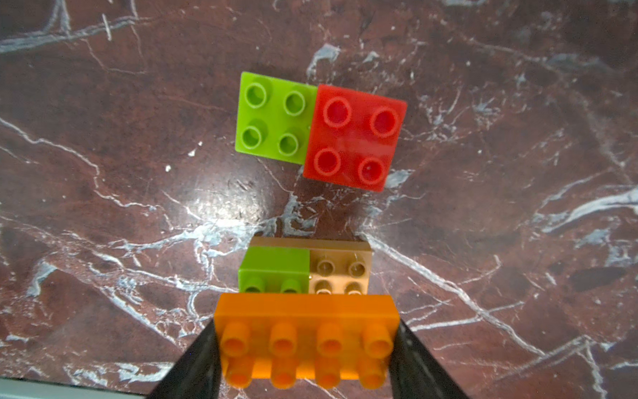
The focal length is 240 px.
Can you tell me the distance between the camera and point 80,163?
0.378 ft

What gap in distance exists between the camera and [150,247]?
0.432ft

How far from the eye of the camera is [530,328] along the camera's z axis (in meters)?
0.158

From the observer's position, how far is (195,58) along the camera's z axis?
10.2 cm

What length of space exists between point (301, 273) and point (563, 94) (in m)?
0.138

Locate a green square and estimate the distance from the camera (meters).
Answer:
(275, 119), 0.102 meters

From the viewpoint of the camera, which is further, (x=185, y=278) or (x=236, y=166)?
(x=185, y=278)

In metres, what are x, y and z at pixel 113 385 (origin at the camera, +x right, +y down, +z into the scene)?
(-0.148, 0.124, 0.166)

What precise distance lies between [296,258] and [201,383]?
0.183 feet

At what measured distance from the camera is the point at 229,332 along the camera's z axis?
0.078 m

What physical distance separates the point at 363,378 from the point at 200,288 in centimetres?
10.3

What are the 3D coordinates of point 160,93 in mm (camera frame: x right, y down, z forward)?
(-74, -46, 106)

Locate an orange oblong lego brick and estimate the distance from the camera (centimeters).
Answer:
(306, 311), 8.2 centimeters

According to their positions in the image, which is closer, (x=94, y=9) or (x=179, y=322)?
(x=94, y=9)

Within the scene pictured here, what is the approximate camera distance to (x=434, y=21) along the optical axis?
4.02 inches

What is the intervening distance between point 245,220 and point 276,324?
0.061 metres

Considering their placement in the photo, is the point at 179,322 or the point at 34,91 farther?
the point at 179,322

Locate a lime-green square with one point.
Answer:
(275, 269)

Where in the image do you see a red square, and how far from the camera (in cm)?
[354, 135], 8.8 cm

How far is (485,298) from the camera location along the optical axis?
15.0 centimetres

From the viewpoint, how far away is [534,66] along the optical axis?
0.109 meters
